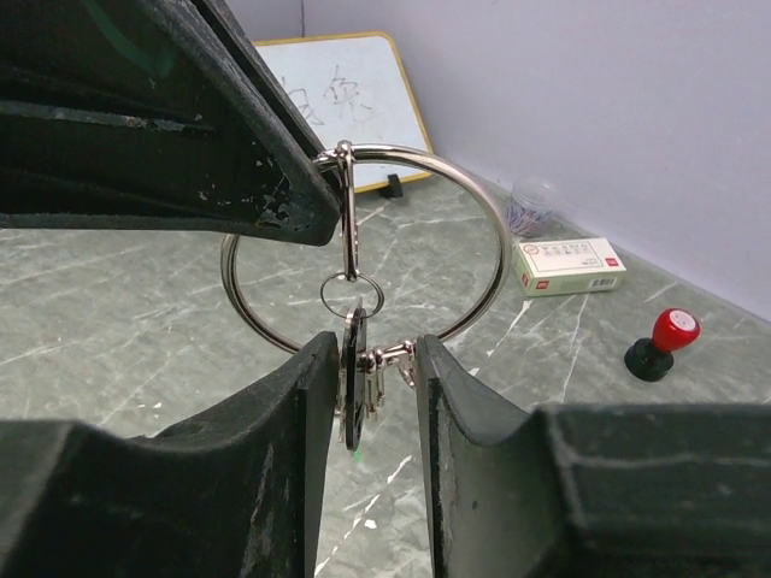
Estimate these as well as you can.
Q: Along the approach vector, what's the offset from the TCP to the small white box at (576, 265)?
A) 0.268 metres B) 0.191 metres C) 0.376 metres D) 0.136 metres
A: A
Q: is the small white box on the gripper's right side
A) No B) Yes
A: B
